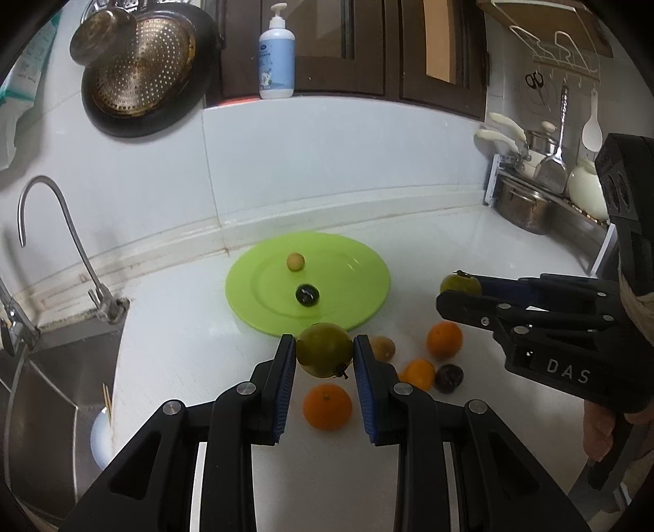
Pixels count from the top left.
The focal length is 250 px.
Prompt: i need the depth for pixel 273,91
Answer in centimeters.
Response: 31.8 centimeters

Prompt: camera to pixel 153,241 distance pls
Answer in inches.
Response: 14.3 inches

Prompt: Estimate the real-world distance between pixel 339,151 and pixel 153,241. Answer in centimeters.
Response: 36.7 centimeters

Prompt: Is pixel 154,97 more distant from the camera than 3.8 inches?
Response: Yep

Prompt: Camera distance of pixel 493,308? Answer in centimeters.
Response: 11.2 centimeters

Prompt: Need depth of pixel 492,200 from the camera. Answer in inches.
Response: 23.9 inches

